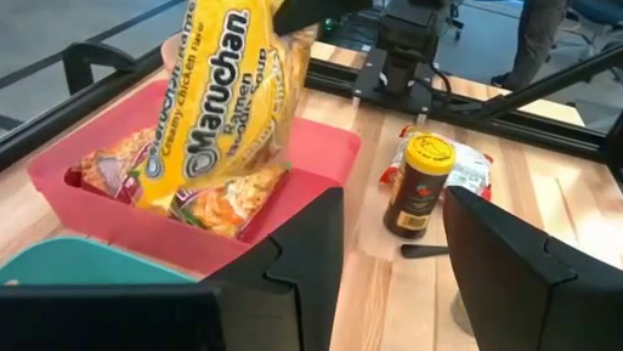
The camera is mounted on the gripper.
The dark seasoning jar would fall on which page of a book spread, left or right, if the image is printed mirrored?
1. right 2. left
2
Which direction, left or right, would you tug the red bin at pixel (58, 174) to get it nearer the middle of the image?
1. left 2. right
2
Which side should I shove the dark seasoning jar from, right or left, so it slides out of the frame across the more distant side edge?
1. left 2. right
2
